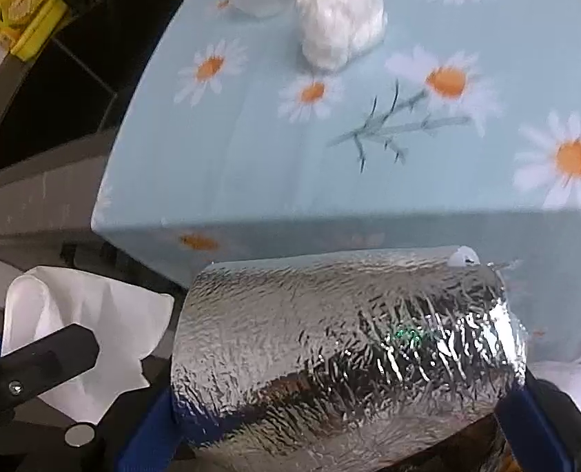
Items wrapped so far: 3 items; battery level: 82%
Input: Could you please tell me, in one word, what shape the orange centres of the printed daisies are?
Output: Round
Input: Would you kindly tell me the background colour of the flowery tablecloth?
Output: The tablecloth's background is light blue.
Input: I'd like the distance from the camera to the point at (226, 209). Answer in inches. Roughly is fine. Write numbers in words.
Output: nine inches
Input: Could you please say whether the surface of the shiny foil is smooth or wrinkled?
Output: Wrinkled all over
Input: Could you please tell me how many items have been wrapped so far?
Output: 3 items
